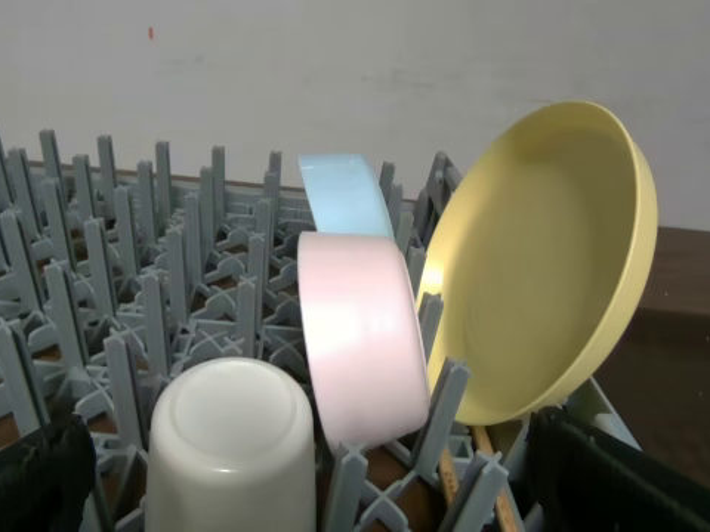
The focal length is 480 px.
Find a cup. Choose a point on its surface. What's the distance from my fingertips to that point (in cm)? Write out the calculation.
Where the fingertips would meet: pixel (300, 436), depth ~ 9.5 cm
Cup: pixel (231, 442), depth ~ 16.0 cm
Ahead = object depth - fingertip depth = 16.0 - 9.5 = 6.5 cm
Right of the fingertips ~ -2.4 cm
Down from the fingertips ~ 2.5 cm
Total distance = sqrt(ahead**2 + right**2 + down**2) = sqrt(6.5**2 + (-2.4)**2 + 2.5**2) = 7.4 cm
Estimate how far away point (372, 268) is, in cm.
22.9
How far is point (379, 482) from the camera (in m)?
0.266
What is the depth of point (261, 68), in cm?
54.8
